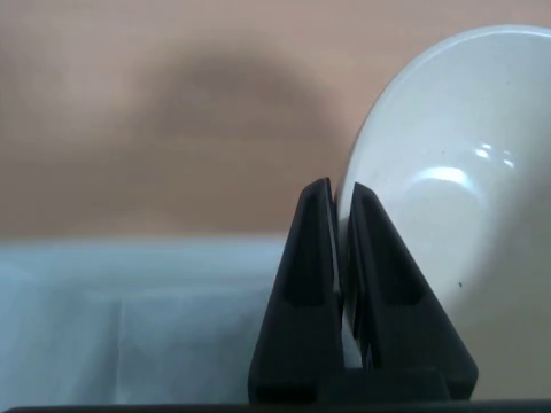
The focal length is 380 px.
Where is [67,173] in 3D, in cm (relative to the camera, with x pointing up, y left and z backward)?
(2.1, 13.3, -25.4)

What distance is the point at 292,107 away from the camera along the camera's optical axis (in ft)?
0.941

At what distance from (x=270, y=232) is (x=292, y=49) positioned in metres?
0.147

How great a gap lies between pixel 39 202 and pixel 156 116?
92 millimetres

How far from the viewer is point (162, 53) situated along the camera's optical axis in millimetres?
282

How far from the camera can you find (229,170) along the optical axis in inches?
10.61

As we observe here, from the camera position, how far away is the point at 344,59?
0.301 m

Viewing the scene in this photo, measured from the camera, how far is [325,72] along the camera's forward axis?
29.7 cm

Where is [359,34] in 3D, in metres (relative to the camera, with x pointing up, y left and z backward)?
(0.142, -0.070, -0.307)

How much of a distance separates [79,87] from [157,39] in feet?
0.211

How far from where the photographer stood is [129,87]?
0.273 m

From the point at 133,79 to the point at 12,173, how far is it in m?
0.098

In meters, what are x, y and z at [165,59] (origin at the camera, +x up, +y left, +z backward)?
(0.107, 0.079, -0.281)

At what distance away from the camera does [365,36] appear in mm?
307

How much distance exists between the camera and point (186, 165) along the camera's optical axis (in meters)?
0.266

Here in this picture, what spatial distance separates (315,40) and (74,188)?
0.683ft

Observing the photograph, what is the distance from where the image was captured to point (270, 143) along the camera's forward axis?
0.912 ft

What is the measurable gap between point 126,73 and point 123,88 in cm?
1.2
